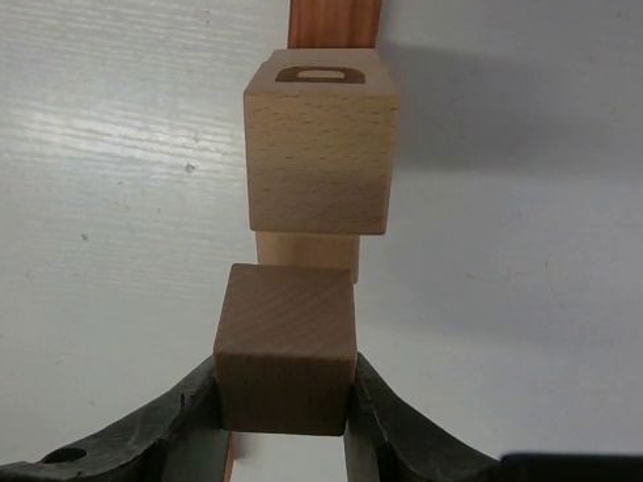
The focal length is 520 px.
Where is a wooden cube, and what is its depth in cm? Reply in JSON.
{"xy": [286, 342], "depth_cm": 11.1}
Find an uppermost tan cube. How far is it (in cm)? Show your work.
Location: (320, 106)
Edge pixels: (246, 141), (394, 141)
Size in pixels = 394 - 246 = 148 px
Actual size ≈ 2.9 cm
Depth = focal length × actual size / size in pixels = 520 × 2.9 / 148 = 10.2 cm
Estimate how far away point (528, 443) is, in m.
0.299
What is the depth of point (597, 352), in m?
0.258
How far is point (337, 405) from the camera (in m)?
0.117
